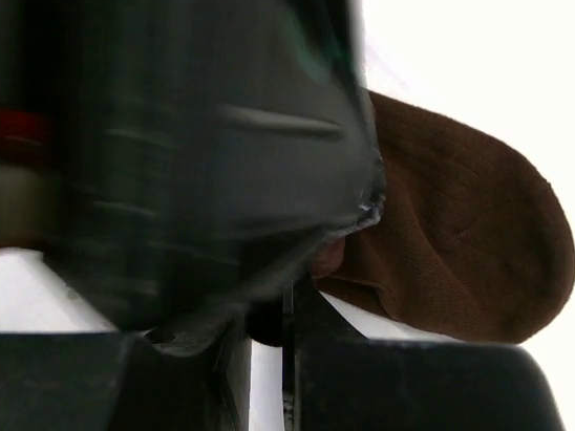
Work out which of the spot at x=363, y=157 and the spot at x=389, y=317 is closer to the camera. spot at x=363, y=157
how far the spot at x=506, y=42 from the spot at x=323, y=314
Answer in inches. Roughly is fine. 6
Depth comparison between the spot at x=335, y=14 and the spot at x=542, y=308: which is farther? spot at x=542, y=308
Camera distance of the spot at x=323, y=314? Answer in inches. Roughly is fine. 3
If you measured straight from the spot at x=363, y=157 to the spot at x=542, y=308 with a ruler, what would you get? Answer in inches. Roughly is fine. 4
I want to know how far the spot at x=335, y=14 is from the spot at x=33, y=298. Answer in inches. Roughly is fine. 7
